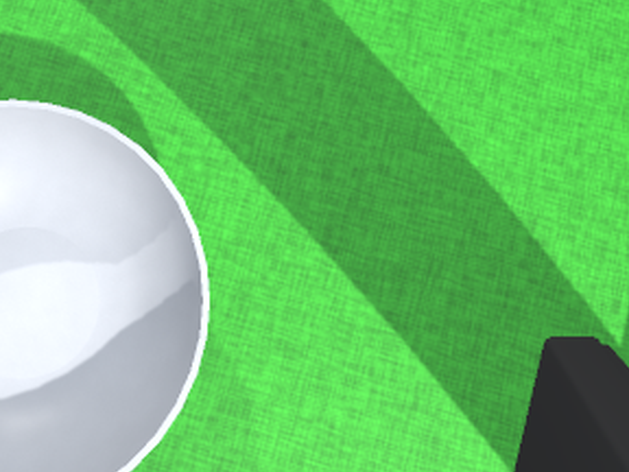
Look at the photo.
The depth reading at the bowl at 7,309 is 37 centimetres.
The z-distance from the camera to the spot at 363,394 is 40 centimetres.
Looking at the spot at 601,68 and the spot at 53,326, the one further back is the spot at 601,68.
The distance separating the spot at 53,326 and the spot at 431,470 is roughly 20 centimetres.
